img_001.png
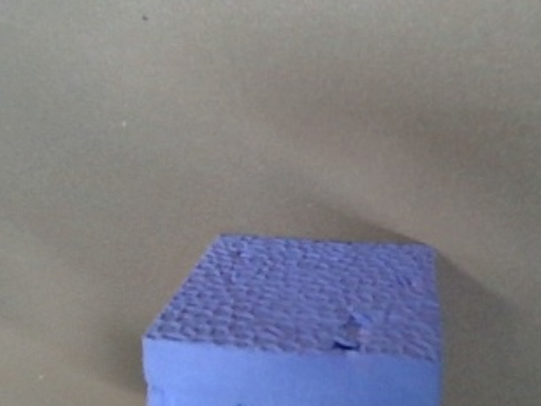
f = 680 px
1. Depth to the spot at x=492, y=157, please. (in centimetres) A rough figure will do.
17
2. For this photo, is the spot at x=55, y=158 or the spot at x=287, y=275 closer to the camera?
spot at x=287, y=275
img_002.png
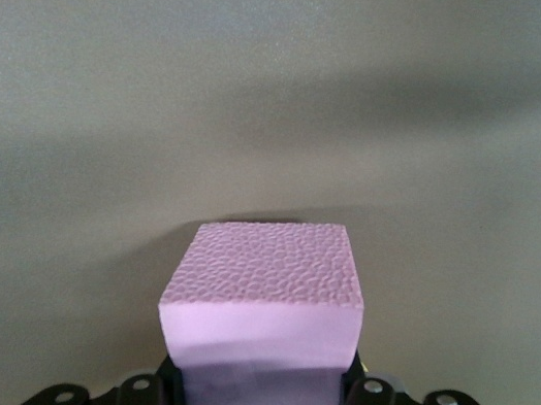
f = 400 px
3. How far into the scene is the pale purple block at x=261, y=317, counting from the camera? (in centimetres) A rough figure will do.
11
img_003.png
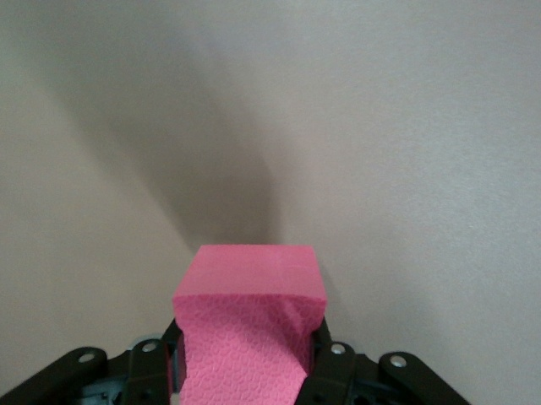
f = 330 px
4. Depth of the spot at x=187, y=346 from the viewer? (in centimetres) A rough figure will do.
13
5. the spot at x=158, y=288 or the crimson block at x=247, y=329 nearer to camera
crimson block at x=247, y=329
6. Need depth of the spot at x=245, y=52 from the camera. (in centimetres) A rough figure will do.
20
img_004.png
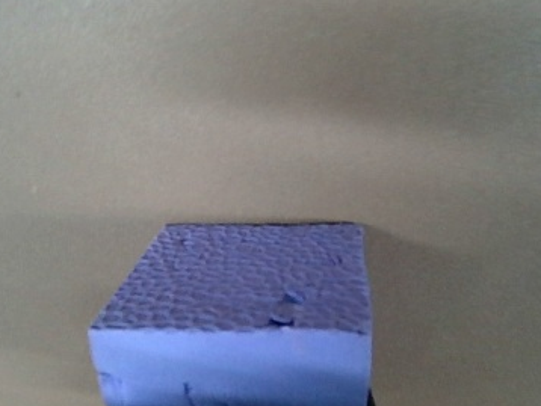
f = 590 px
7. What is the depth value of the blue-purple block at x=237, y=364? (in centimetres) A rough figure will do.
12
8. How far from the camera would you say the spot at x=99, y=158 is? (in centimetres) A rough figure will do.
17
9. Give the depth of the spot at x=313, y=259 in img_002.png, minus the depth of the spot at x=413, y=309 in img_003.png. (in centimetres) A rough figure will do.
-10
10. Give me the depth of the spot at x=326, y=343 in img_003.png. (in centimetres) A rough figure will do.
12
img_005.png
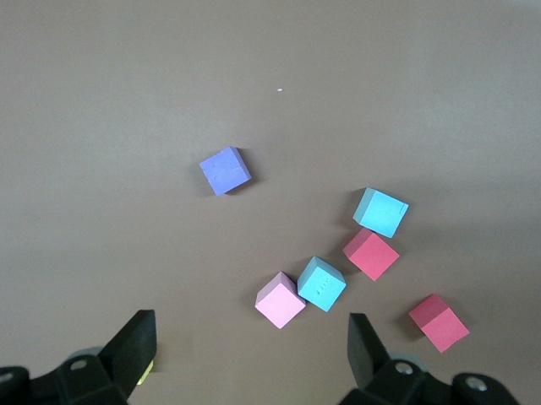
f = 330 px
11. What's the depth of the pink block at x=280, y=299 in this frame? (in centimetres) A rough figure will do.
56
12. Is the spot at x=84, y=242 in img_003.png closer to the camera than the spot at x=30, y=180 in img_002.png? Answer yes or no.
No
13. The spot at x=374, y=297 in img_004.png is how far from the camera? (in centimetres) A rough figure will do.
18
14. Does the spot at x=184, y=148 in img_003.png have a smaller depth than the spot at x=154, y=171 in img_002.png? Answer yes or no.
No
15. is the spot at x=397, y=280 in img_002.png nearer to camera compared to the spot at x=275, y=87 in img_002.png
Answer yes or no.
No
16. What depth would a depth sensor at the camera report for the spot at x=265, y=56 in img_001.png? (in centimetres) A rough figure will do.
17
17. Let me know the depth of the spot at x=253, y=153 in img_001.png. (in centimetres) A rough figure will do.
18
